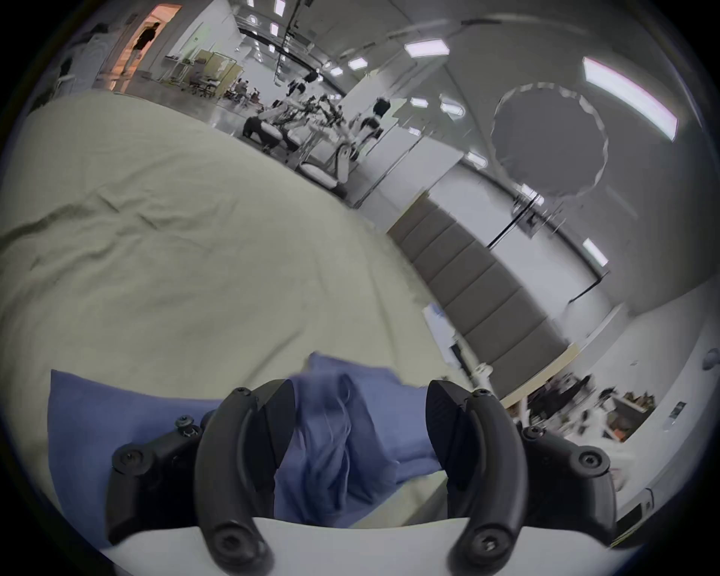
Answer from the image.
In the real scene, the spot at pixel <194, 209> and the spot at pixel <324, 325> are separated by 27.3 centimeters, point to point.
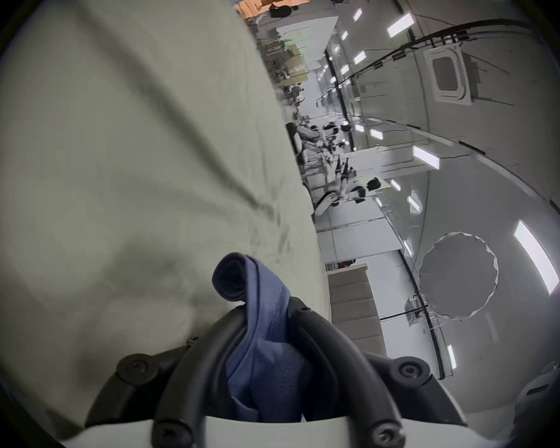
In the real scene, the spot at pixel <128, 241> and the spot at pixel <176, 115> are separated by 11.4 centimeters, point to point.
